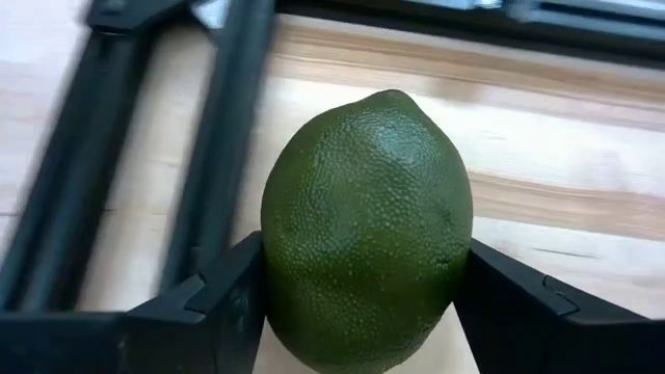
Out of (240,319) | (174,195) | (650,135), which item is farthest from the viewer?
(650,135)

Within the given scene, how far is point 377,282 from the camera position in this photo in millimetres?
79

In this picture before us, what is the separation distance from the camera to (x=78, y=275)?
0.441 ft

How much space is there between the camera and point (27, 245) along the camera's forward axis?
0.126 m

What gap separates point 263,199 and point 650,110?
21.3 cm

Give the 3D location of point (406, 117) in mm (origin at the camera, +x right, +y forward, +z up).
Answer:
(19, 87, 19)

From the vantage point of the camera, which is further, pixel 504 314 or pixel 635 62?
pixel 635 62

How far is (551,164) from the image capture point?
0.168 metres

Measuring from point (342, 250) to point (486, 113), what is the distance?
13.4 centimetres

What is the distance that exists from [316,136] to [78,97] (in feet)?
0.399

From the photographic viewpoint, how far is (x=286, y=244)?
0.083 m

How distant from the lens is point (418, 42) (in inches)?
7.16

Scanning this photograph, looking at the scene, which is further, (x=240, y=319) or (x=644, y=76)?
(x=644, y=76)

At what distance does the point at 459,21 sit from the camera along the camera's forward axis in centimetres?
17.4

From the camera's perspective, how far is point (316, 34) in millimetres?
179

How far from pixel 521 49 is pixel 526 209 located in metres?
0.091

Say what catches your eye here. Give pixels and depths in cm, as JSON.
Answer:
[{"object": "lime", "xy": [366, 229], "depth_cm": 7.7}]

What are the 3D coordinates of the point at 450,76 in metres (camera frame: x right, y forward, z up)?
(0.061, 0.178, 0.060)
